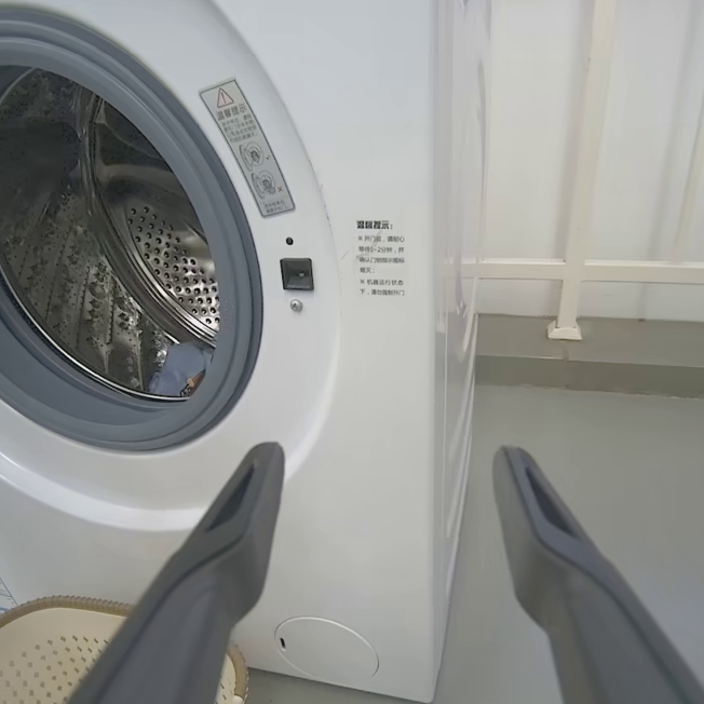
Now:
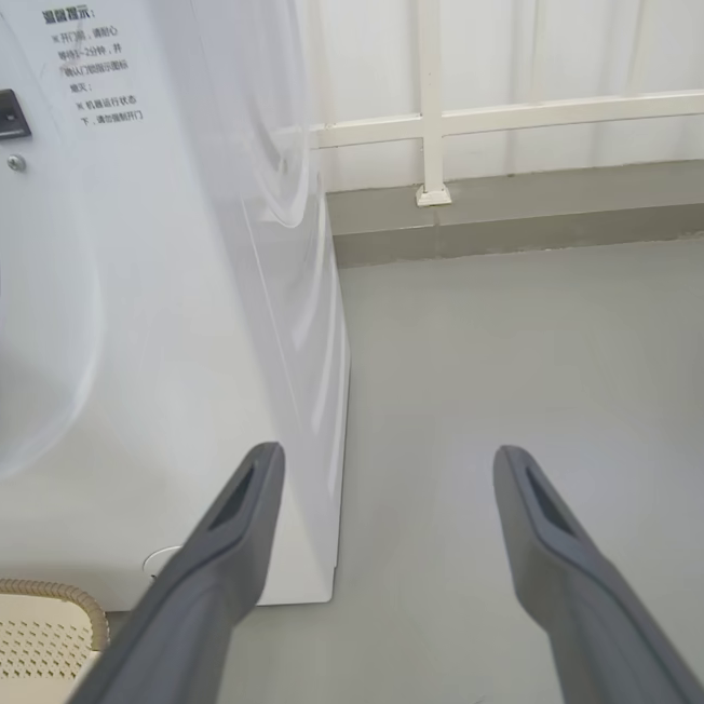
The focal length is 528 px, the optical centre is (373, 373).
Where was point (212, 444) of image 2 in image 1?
[375, 538]
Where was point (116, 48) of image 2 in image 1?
[400, 249]
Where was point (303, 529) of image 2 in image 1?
[430, 631]
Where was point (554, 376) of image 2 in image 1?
[673, 529]
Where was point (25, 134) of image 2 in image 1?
[309, 288]
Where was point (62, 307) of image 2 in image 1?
[290, 407]
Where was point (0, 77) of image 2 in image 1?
[306, 250]
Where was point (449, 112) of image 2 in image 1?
[590, 260]
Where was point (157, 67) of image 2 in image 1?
[424, 265]
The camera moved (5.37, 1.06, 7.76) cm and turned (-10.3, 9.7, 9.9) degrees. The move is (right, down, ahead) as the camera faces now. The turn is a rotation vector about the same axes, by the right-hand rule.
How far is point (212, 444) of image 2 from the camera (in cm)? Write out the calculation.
Match in image 1: (375, 538)
Lens distortion: small
Corrected for the turn = (375, 538) rotated by (10.3, -9.7, -9.9) degrees = (306, 445)
Shift in x = 306 - 212 = 94 px
Pixels from centre = 306 - 373 = -67 px
Depth = (focal length · move right - pixels from centre · move ahead) / shift = (528 · 5.37 - (-67) · 7.76) / 94 = (2835.36 - (-519.92)) / 94 = 3355.28 / 94 = 35.7 cm
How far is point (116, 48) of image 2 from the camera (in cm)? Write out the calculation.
Match in image 1: (400, 249)
Lens distortion: too large to triangulate
Depth by eye ≈ 21.2 cm
